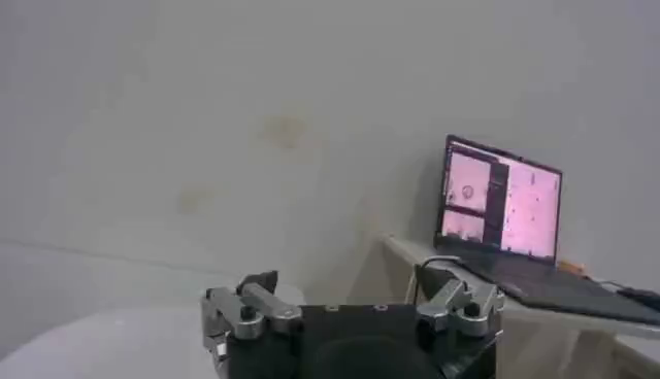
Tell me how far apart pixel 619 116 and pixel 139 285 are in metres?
1.258

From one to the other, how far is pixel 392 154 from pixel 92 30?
2.085 feet

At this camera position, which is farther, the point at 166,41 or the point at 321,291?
the point at 321,291

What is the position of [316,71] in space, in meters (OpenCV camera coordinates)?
(-0.035, -0.260, 0.712)

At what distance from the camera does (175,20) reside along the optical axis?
63.2 centimetres

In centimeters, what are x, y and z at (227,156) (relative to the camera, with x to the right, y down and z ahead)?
(-21.6, -7.9, 69.1)

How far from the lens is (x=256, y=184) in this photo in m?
0.714

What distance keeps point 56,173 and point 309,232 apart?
501mm

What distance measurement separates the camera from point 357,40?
0.723 meters

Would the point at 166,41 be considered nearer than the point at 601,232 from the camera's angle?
Yes

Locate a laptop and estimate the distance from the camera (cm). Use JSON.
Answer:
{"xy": [502, 206], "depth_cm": 77.9}

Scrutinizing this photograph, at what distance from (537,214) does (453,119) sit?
31.0 centimetres

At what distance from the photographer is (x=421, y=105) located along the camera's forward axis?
782 mm

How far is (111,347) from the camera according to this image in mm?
395

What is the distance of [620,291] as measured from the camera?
855 millimetres

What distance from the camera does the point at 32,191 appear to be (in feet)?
2.017

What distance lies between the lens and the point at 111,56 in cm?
61.5

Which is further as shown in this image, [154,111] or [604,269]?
[604,269]
